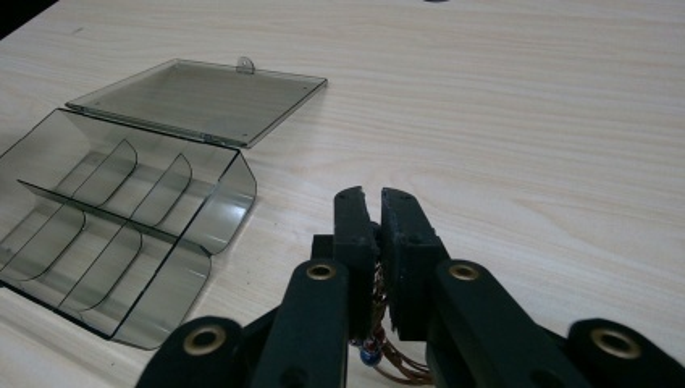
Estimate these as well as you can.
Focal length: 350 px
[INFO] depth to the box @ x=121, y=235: 25.1 cm
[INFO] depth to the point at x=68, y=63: 41.0 cm
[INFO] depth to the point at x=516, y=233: 21.0 cm
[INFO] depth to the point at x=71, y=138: 29.4 cm
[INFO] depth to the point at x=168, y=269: 18.7 cm
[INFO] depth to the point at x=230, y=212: 22.7 cm
